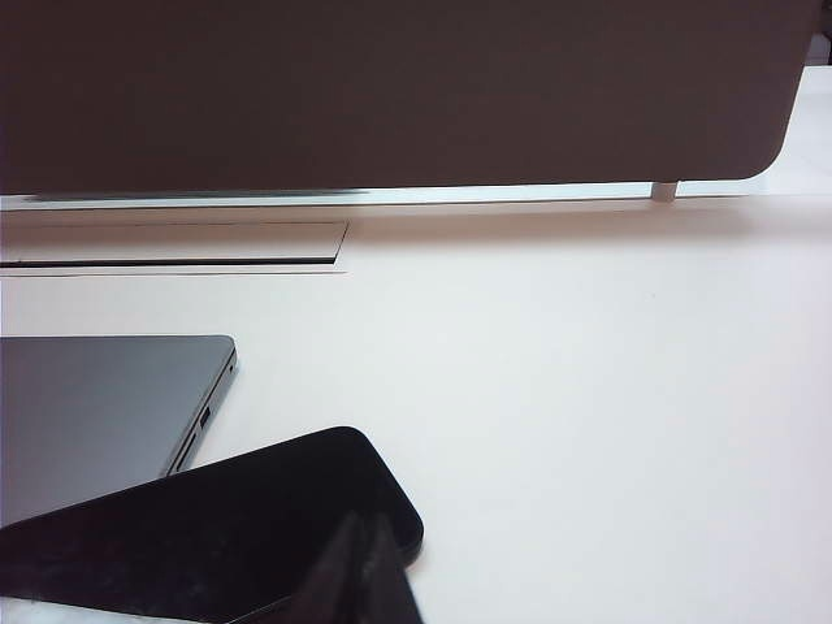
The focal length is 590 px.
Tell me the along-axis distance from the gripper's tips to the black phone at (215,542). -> 9.4 cm
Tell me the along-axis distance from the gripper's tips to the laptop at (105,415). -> 17.6 cm
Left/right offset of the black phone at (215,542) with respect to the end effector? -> 7.9 cm left
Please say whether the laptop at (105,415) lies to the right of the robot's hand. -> no
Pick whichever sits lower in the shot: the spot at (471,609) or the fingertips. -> the spot at (471,609)
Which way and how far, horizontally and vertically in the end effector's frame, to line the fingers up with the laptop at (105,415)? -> 16.5 cm left, 13.2 cm down
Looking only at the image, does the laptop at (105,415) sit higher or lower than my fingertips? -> higher
